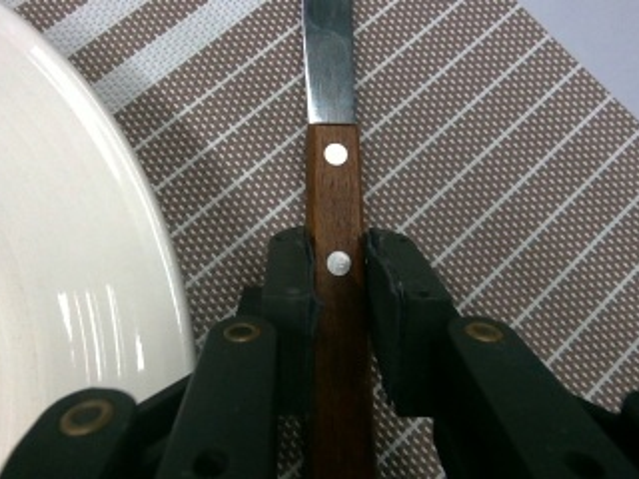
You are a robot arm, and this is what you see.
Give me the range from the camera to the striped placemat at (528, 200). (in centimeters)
12.2 centimeters from the camera.

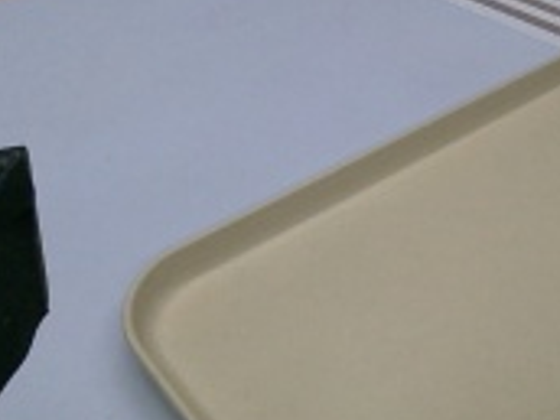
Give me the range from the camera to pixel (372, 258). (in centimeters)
26.7 centimeters from the camera.

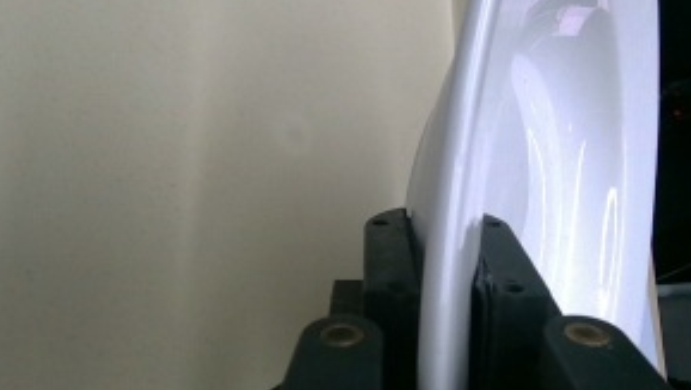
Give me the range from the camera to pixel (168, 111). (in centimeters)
20.7 centimeters from the camera.

